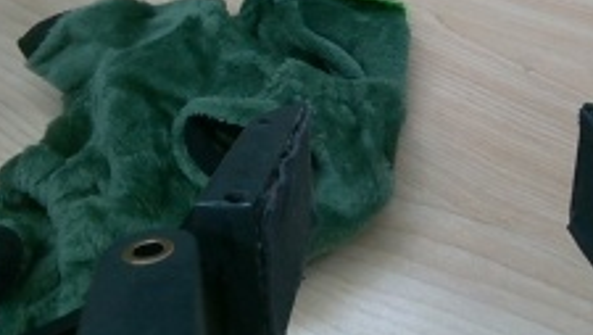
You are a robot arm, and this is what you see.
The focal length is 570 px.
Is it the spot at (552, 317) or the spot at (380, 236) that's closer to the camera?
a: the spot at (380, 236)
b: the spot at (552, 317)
b: the spot at (552, 317)
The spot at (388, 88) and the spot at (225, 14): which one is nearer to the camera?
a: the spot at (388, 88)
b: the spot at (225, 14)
a: the spot at (388, 88)
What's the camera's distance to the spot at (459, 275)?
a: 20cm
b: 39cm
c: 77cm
a: 20cm
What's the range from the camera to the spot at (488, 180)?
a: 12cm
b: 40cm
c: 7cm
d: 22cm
d: 22cm
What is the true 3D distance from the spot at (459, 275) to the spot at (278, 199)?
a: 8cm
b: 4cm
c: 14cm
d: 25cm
c: 14cm
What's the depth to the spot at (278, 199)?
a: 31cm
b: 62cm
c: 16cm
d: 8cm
d: 8cm
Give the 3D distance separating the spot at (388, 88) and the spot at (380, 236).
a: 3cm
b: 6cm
b: 6cm
